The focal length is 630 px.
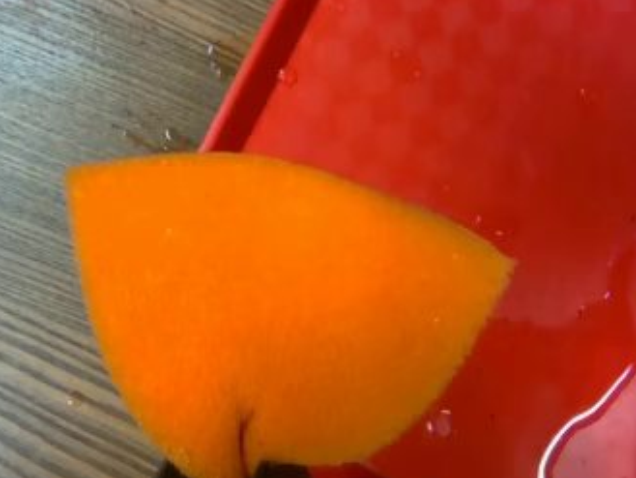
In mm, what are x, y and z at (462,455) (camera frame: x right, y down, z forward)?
(56, 85, 256)

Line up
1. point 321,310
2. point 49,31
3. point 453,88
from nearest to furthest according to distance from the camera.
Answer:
point 321,310, point 49,31, point 453,88

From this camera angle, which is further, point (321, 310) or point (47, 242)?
point (47, 242)

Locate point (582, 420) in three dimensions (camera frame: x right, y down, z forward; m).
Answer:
(0.103, 0.072, 0.262)

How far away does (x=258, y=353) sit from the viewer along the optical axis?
8.6 centimetres

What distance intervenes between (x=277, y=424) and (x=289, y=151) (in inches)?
6.56

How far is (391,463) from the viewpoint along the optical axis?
0.25m

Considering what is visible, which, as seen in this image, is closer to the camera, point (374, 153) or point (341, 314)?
point (341, 314)

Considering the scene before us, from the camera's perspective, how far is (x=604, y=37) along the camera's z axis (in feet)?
0.85

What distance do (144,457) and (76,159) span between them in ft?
0.39

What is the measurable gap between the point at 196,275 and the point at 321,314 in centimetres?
1.9

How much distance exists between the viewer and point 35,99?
0.23m

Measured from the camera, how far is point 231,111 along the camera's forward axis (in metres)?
0.23

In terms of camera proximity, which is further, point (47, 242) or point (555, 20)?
point (555, 20)

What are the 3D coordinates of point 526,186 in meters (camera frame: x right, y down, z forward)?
(0.080, -0.020, 0.255)

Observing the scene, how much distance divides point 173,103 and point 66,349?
103 mm

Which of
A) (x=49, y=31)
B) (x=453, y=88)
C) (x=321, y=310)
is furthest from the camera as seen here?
(x=453, y=88)

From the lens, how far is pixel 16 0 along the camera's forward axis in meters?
0.22

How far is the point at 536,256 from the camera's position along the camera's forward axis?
0.26m

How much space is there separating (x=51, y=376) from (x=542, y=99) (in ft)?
0.71

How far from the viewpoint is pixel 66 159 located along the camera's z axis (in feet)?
0.75

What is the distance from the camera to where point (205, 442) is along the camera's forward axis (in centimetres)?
8.1

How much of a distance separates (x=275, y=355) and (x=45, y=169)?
0.579 feet
